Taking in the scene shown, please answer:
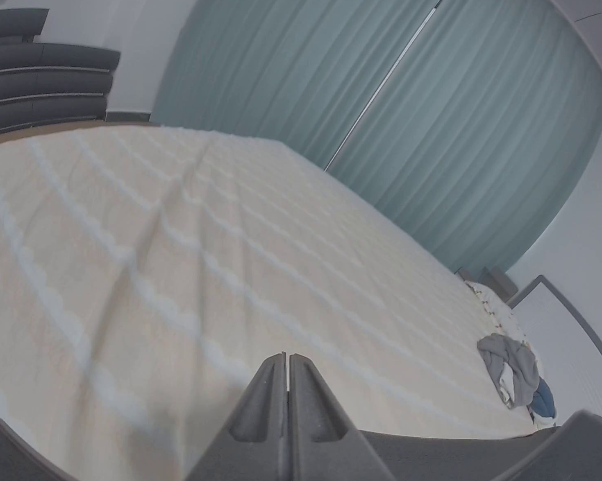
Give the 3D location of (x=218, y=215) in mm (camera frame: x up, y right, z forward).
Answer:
(36, -118, 292)

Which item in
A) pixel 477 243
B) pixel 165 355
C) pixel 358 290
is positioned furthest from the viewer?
pixel 477 243

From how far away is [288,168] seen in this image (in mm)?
748

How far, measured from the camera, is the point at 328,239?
17.24 inches

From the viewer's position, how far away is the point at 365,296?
34.7 centimetres

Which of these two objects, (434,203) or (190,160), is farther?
(434,203)

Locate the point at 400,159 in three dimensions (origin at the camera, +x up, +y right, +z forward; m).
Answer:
(0.526, 0.650, 1.278)

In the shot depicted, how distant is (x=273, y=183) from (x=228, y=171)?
12.5cm

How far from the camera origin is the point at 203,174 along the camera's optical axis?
14.33 inches

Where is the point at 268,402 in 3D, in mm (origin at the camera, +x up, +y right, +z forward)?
(-55, -10, 60)

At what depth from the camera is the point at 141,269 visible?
0.530ft

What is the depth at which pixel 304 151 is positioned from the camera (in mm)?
1379

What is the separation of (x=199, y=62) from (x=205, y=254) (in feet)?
6.298

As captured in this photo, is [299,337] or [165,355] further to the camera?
[299,337]

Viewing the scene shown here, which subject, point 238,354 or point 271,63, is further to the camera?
point 271,63

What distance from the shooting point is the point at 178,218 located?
0.783 feet

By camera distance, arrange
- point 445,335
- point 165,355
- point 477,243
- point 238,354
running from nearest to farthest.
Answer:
point 165,355 < point 238,354 < point 445,335 < point 477,243

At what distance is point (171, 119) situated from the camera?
1.521 meters

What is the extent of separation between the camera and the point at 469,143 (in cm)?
112.6

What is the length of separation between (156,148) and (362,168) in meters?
1.249

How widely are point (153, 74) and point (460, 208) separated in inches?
105.29

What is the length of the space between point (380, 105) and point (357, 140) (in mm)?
272

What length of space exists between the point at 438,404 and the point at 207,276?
366mm
